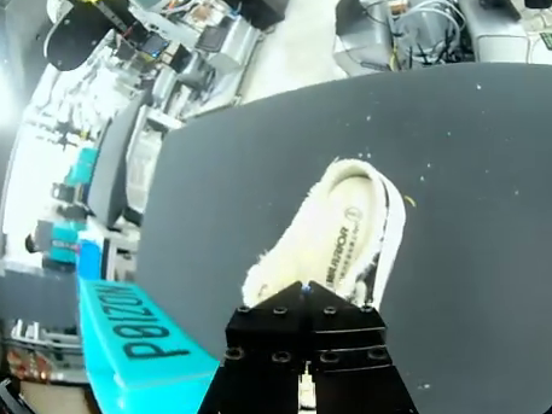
The camera depth at the spot at (126, 77) is 291.9 cm.
The z-distance from the camera to the shoe seen at (333, 237) is 19.7 cm.
Between the spot at (224, 196) and the spot at (358, 287), the one closer to the camera is the spot at (358, 287).
Looking through the camera, the spot at (247, 71) is about 176.6 cm away.
